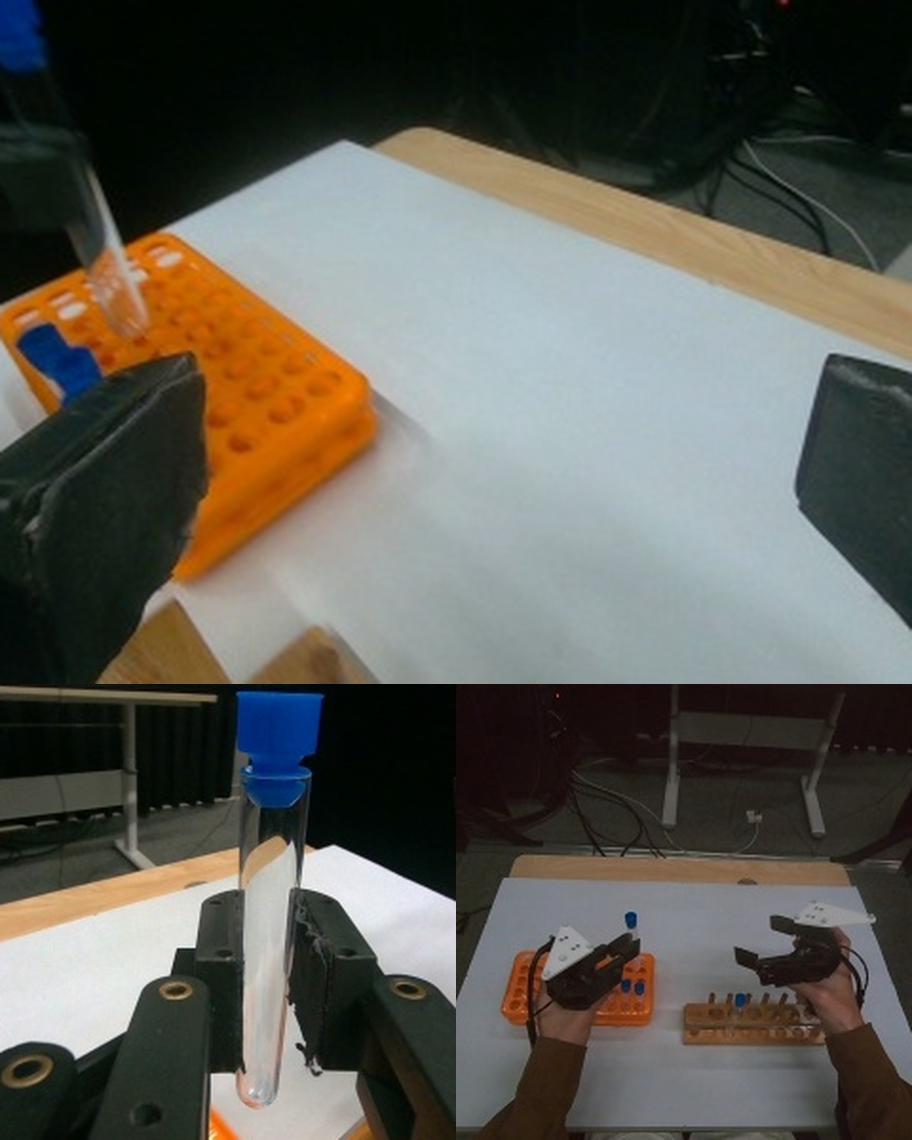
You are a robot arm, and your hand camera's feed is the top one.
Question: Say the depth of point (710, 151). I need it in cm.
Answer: 167.8

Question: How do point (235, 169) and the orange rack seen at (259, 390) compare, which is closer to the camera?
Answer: orange rack seen at (259, 390)

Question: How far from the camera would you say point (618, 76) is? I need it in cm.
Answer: 148.1

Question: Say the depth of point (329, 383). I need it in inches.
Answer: 12.3

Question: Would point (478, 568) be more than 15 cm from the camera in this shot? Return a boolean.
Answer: true

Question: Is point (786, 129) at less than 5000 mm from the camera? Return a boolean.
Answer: true

